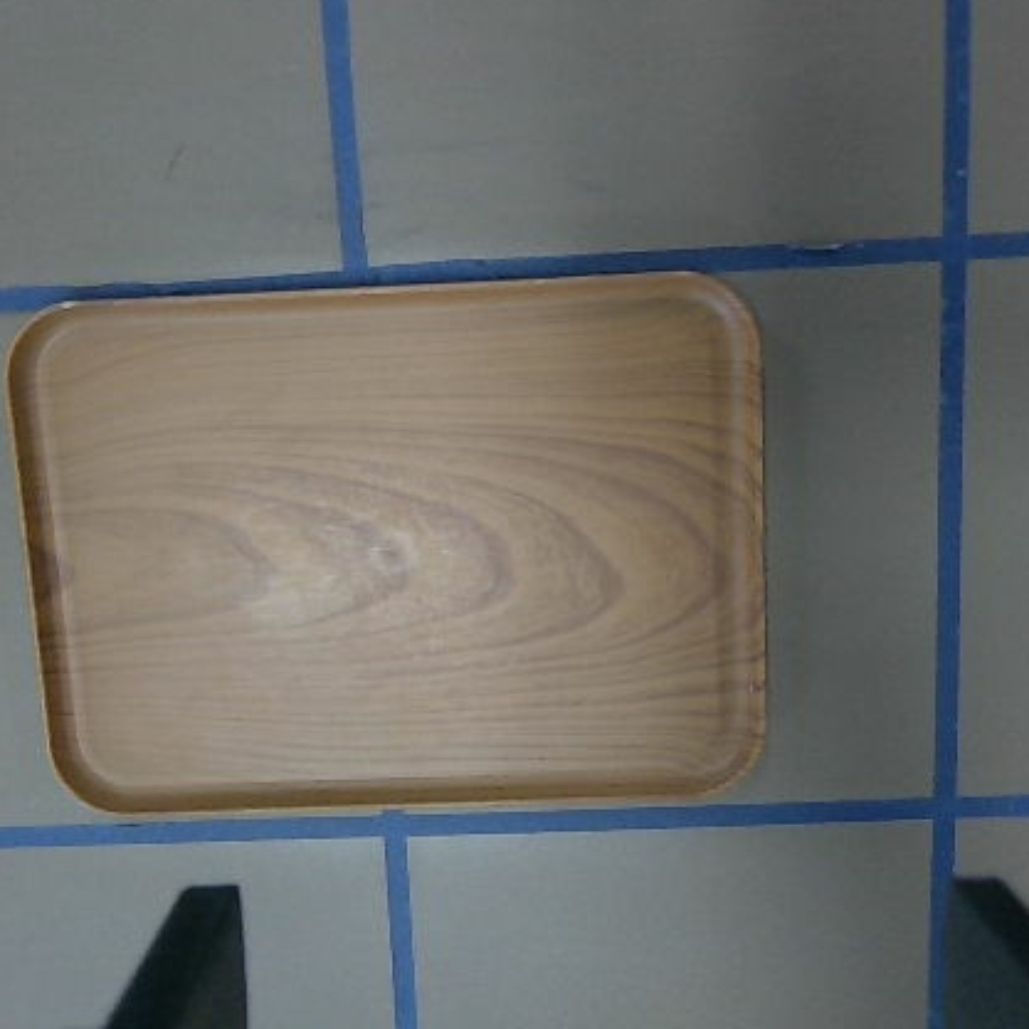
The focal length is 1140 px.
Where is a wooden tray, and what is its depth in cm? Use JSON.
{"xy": [415, 544], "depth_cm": 48.5}
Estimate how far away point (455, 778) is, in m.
0.50
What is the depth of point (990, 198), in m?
0.46
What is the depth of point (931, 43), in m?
0.45
